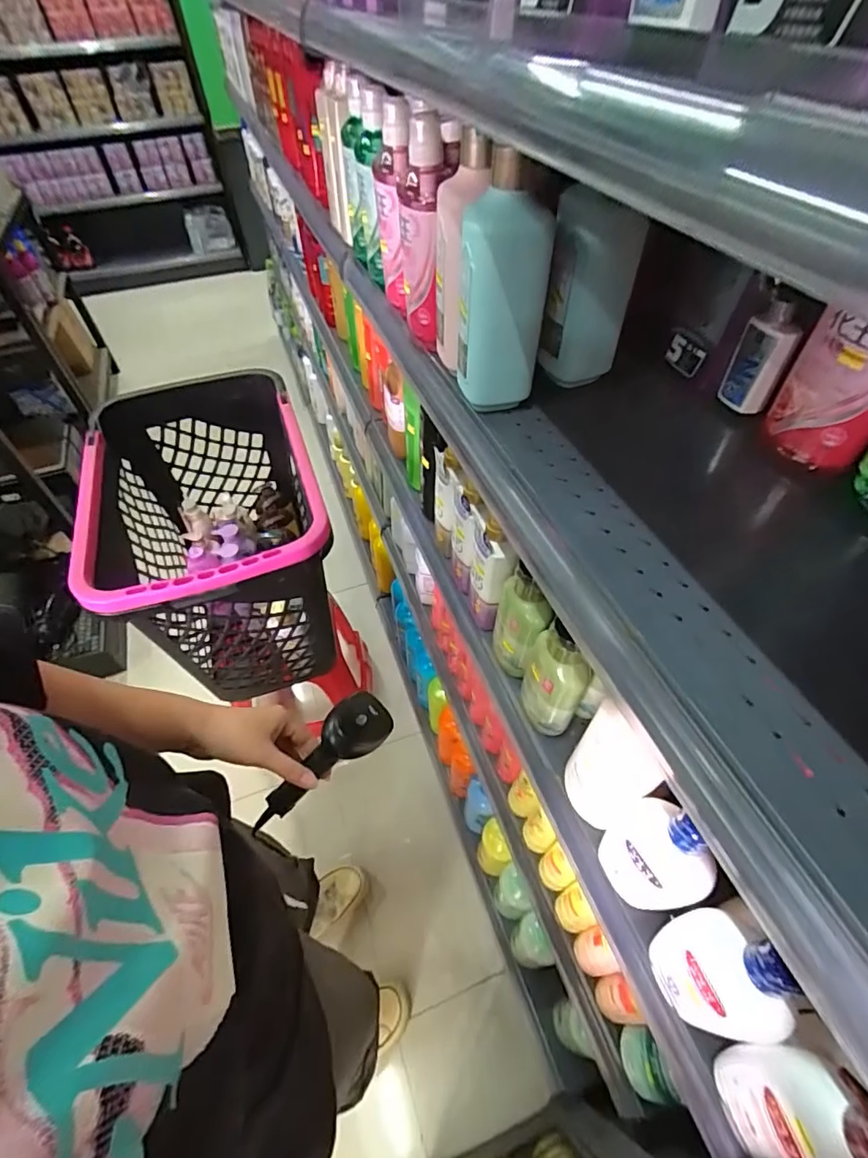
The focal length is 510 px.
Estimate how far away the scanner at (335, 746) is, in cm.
55.3
